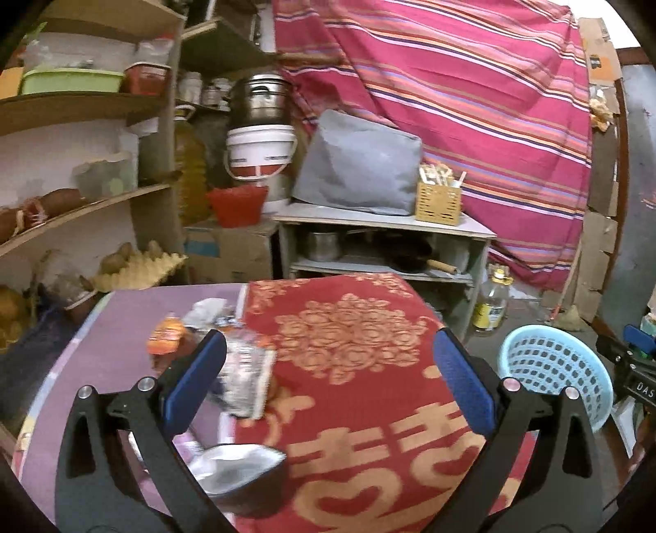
Q1. Does the camera see the spot at pixel 234,165 from a shorter distance than the spot at pixel 338,221?
[a] No
[b] Yes
A1. a

Q2. Does the camera see the spot at pixel 137,218 from a shorter distance than the spot at pixel 354,305?
[a] Yes
[b] No
A2. b

Q3. Calculate the distance from the spot at pixel 338,221 to the spot at pixel 191,117.
[a] 38.9 centimeters
[b] 78.8 centimeters
A3. b

Q4. Tell me the distance from the viewpoint to the spot at pixel 443,132.
[a] 61.3 centimeters
[b] 93.5 centimeters
[c] 40.2 centimeters
A4. b

